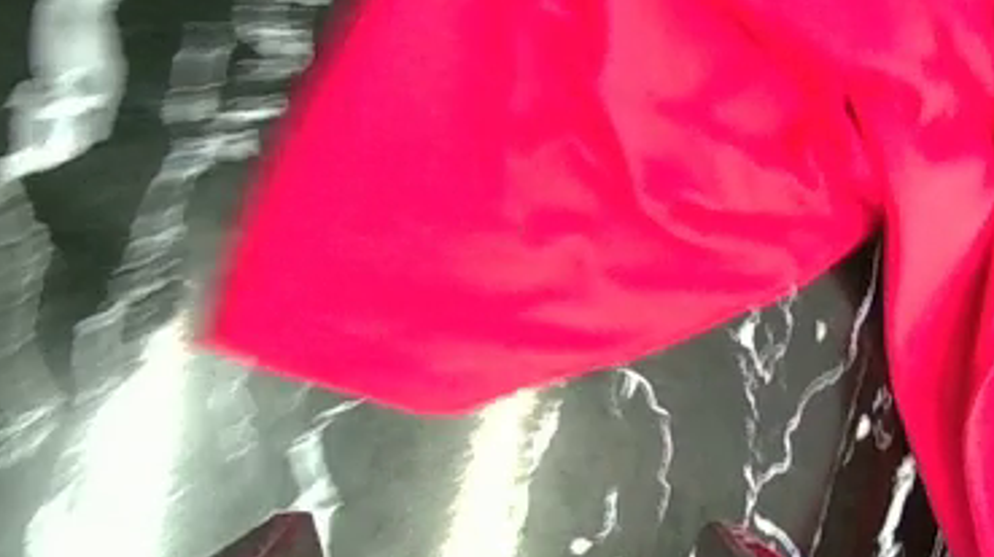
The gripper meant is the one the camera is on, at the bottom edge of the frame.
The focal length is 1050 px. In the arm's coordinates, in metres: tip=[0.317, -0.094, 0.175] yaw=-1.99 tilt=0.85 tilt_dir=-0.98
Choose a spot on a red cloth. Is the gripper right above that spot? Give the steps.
Red cloth: at (717, 20)
Spot straight below the gripper: (203, 386)
Gap right in the picture ≈ 0.160 m
Gap up in the picture ≈ 0.108 m
Picture right, in the arm's axes = (cos(yaw), sin(yaw)) = (cos(-1.99), sin(-1.99)) = (-0.407, -0.913)
Picture up, in the arm's axes = (-sin(yaw), cos(yaw)) = (0.913, -0.407)
Move = gap right * picture right + gap up * picture up = 0.160 * (-0.407, -0.913) + 0.108 * (0.913, -0.407) = (0.033, -0.190) m
New position = tip + move = (0.317, -0.094) + (0.033, -0.190) = (0.350, -0.284) m
Length of the move = sqrt(0.033^2 + (-0.190)^2) = 0.193 m
Lined up (within 0.02 m)? 0.193 >= 0.02, so no
